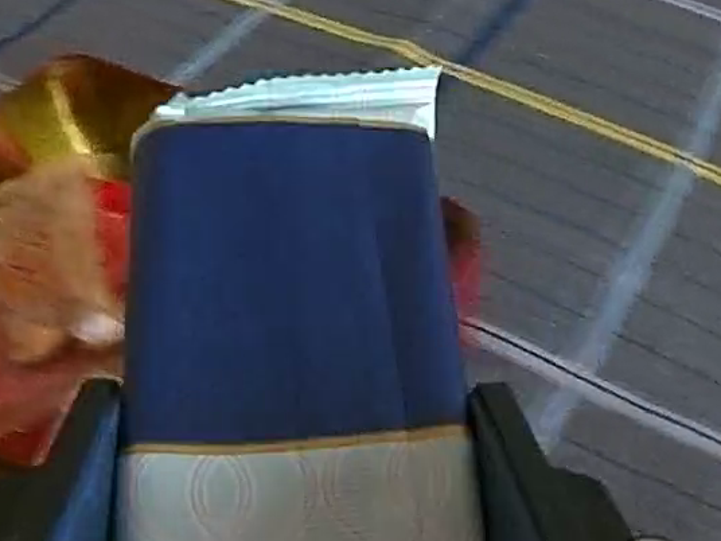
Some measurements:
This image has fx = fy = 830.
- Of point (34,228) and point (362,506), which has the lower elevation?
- Point (34,228)
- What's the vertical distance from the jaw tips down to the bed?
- ~0.101m
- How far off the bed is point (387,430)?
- ~0.117m
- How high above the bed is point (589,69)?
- ~0.000m
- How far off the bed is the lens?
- ~0.218m
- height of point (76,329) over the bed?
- ~0.033m
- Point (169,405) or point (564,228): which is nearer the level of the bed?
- Point (564,228)
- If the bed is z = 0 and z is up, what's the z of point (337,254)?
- ~0.121m
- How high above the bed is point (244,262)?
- ~0.123m
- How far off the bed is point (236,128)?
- ~0.128m
